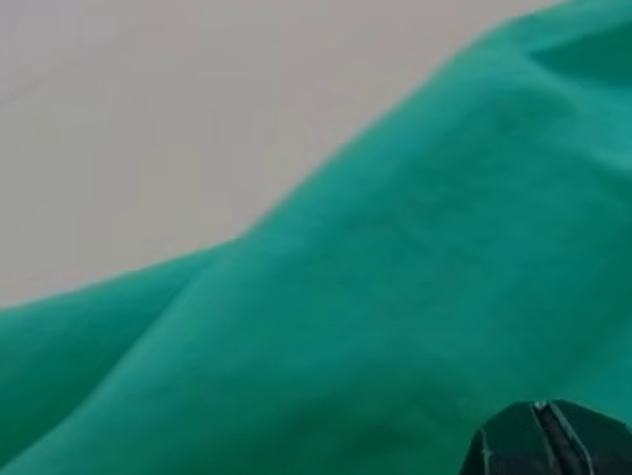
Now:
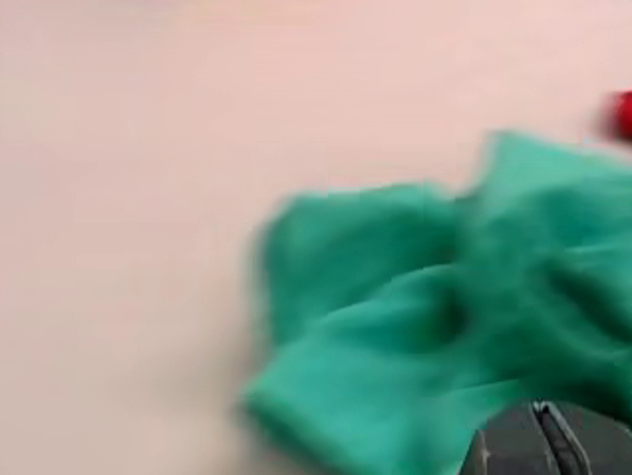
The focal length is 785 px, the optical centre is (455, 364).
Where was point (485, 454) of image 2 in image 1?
on the gripper
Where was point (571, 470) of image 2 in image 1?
on the gripper
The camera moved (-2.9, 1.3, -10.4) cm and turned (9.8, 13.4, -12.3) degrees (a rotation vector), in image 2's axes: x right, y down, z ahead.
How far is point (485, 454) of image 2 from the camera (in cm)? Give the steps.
Same point in image 1: it moves with the camera, so can't triangulate
Depth ≈ 7.5 cm
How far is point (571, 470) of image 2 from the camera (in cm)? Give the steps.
Same point in image 1: it moves with the camera, so can't triangulate
Depth ≈ 7.5 cm
